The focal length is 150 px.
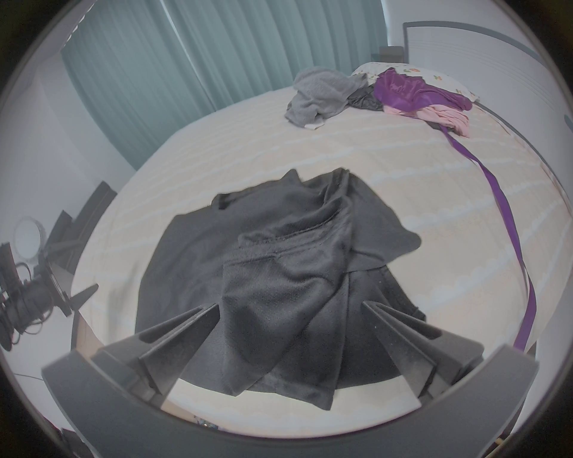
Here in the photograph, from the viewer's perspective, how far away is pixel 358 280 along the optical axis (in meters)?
0.115

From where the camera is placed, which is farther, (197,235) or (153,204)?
(153,204)

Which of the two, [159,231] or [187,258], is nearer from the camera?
[187,258]

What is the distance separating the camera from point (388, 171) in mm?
178

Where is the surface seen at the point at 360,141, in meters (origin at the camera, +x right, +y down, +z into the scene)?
(0.128, -0.154, 0.232)

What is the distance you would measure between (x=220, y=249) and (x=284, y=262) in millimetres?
75

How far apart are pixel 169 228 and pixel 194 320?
0.689 ft

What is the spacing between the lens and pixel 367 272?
0.383ft

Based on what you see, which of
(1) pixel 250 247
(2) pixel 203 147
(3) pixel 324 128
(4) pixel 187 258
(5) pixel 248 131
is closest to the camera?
(1) pixel 250 247

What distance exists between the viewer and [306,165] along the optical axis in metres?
0.225

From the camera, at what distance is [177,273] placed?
0.158m

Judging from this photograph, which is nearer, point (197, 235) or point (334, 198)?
point (334, 198)

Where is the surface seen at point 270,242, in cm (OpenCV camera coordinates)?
(-1.4, 1.1, 14.1)

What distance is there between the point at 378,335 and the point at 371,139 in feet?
0.955

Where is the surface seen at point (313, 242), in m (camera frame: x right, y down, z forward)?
(0.024, 0.011, 0.133)

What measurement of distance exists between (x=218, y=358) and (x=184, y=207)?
0.832ft

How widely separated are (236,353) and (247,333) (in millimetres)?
21

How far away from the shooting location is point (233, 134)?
1.375 feet

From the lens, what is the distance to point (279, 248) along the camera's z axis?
0.135 meters

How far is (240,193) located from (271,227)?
83mm

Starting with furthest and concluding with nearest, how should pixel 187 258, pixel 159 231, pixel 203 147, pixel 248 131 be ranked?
pixel 203 147
pixel 248 131
pixel 159 231
pixel 187 258

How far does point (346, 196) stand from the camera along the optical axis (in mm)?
150

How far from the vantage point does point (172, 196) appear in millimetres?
303
